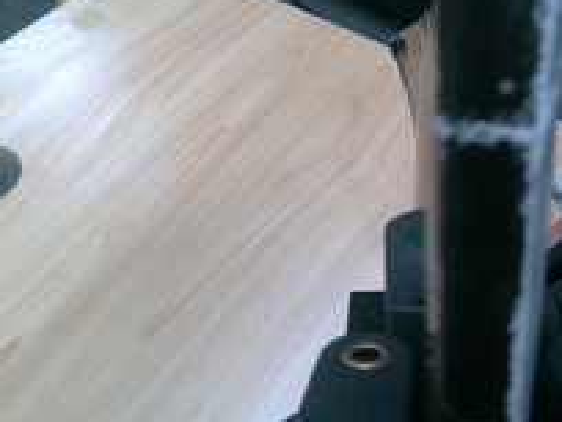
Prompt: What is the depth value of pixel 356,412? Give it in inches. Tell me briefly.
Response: Pixel 356,412 has a depth from the camera of 2.5 inches.

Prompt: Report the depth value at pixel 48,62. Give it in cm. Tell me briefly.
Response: Pixel 48,62 lies at roughly 45.9 centimetres from the camera.

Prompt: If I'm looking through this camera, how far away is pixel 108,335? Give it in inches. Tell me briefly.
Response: In this image, the depth of pixel 108,335 is roughly 13.0 inches.

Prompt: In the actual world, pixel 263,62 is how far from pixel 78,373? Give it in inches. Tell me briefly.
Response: The distance separating pixel 263,62 and pixel 78,373 is roughly 9.9 inches.

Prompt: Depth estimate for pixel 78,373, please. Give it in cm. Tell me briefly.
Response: From the viewpoint of this photo, pixel 78,373 is 31.8 centimetres away.

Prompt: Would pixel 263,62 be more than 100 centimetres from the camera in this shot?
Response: no

